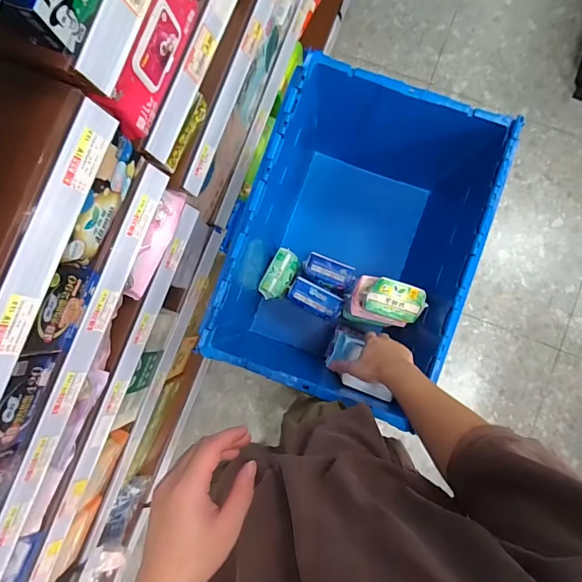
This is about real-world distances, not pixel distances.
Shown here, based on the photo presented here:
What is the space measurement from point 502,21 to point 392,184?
3.790 feet

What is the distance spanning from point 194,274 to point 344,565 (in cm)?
83.7

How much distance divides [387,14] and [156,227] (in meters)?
1.554

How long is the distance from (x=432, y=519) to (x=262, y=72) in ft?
3.373

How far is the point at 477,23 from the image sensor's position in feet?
5.537

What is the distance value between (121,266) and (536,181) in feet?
5.486

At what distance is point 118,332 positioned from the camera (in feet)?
2.508

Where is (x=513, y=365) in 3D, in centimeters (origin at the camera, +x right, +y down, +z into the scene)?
(90.6, 30.2, 160.4)

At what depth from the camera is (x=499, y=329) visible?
1.599 m

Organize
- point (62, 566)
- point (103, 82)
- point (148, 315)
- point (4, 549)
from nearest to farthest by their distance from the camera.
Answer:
point (103, 82), point (4, 549), point (148, 315), point (62, 566)

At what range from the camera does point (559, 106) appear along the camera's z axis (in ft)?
5.424

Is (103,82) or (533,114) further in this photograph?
(533,114)

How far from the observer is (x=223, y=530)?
1.152ft

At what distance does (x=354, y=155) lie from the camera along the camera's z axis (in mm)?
1075

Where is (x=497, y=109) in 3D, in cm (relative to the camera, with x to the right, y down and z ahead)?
(85.7, -75.4, 163.6)

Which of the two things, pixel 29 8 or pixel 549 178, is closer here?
pixel 29 8

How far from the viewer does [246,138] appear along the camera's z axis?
3.484 feet

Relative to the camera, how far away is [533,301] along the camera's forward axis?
5.232 feet

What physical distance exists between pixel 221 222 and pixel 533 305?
4.262 ft

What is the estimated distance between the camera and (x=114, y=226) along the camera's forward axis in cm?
56.2

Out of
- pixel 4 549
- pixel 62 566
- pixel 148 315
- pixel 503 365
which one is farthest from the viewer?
pixel 503 365

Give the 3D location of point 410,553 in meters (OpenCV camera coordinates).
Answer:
(0.090, 0.198, 0.297)

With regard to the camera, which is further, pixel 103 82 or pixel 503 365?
pixel 503 365
